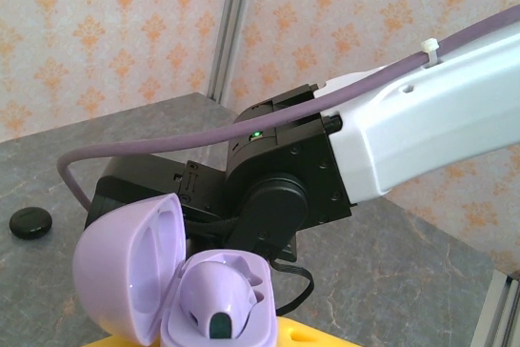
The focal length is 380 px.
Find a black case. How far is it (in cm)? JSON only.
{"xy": [30, 222], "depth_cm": 46.5}
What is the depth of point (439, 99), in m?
0.175
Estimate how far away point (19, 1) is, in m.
0.534
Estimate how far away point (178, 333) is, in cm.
6.0
